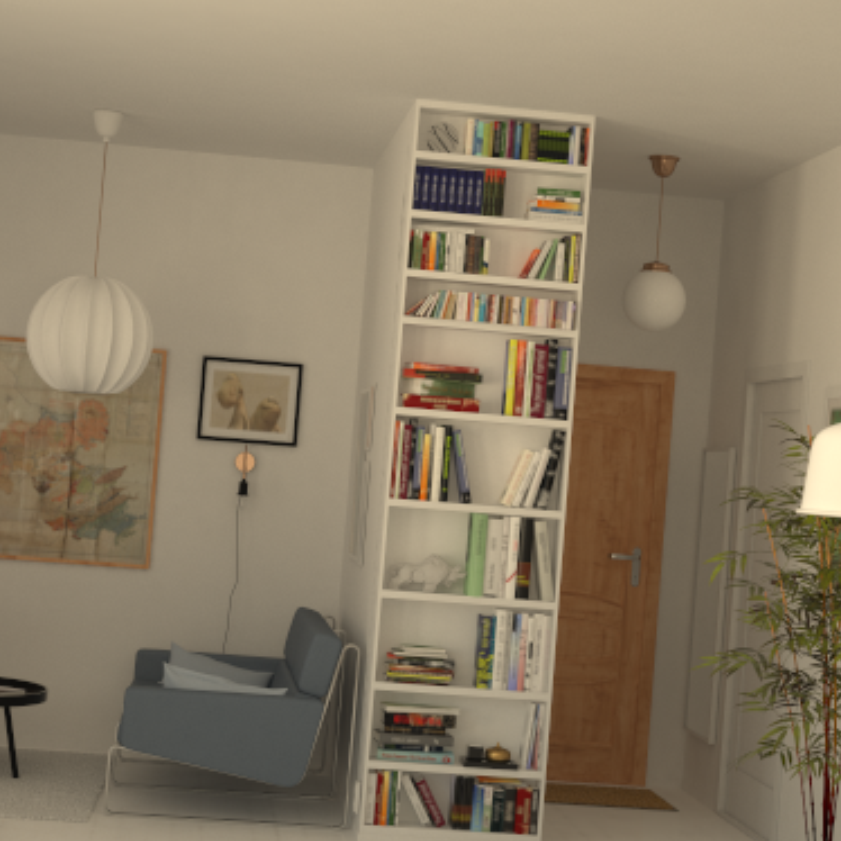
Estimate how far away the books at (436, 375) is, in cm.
790.6
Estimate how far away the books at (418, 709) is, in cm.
785.5
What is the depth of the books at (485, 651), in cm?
787.7
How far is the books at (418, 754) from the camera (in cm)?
784.7
